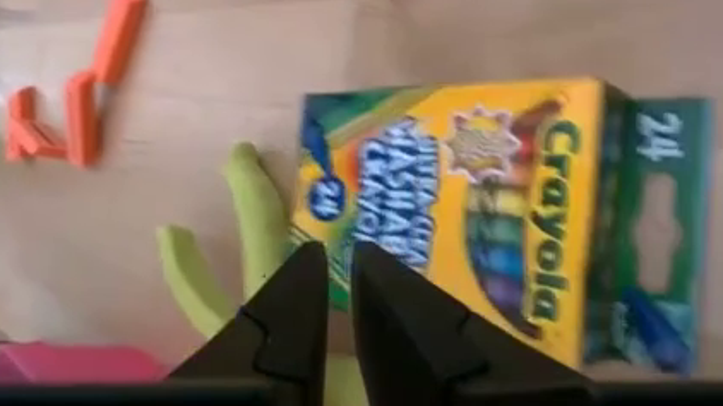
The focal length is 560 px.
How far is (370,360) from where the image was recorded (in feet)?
0.31

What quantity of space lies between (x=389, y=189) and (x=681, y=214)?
77 millimetres

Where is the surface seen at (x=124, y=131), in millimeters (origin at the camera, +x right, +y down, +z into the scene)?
(-141, -43, 315)

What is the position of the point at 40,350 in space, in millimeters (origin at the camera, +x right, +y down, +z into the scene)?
(-151, 70, 248)

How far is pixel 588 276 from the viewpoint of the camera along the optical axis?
0.14 m

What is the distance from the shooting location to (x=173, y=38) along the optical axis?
29.1 cm

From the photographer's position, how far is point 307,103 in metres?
0.20

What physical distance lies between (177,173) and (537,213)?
0.635 feet

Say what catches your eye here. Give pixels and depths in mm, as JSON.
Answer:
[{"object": "crayon box", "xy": [473, 216], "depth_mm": 160}]

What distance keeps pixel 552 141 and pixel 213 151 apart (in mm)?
169

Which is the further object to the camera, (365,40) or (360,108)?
(365,40)

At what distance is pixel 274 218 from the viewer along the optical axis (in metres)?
0.23

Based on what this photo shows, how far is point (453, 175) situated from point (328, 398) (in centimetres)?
8.6

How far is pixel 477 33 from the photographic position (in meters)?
0.19

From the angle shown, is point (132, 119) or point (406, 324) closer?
point (406, 324)

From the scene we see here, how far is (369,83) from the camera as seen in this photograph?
0.703ft

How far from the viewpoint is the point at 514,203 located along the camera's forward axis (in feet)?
0.50

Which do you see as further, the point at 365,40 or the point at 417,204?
the point at 365,40
